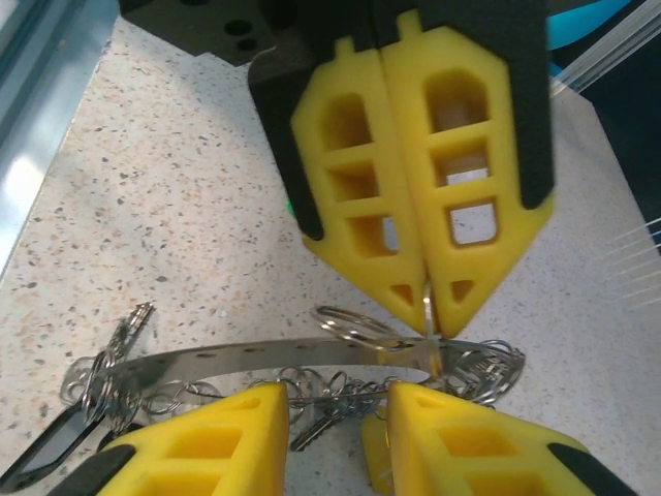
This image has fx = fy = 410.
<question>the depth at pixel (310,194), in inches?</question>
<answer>3.3 in</answer>
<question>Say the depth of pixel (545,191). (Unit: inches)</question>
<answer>2.8 in</answer>
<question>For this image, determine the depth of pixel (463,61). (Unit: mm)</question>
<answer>66 mm</answer>
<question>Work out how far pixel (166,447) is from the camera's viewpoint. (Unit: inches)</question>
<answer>2.5 in</answer>
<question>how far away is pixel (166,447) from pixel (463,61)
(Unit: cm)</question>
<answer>7.9 cm</answer>
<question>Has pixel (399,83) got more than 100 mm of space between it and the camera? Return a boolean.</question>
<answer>false</answer>
